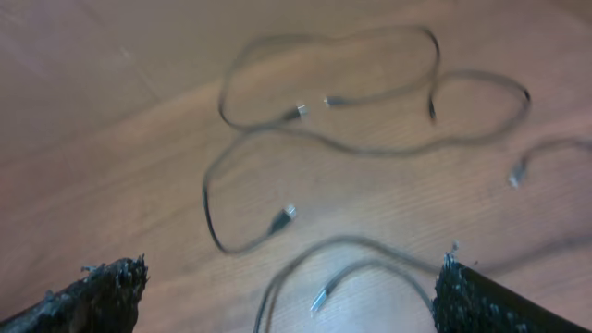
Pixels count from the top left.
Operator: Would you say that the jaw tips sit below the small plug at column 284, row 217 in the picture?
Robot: yep
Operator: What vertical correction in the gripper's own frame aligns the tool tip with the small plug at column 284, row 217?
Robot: 0.165 meters down
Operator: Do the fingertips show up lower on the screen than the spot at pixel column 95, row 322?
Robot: nope
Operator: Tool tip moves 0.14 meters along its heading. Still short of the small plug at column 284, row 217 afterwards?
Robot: yep
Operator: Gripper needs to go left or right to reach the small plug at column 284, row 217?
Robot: left
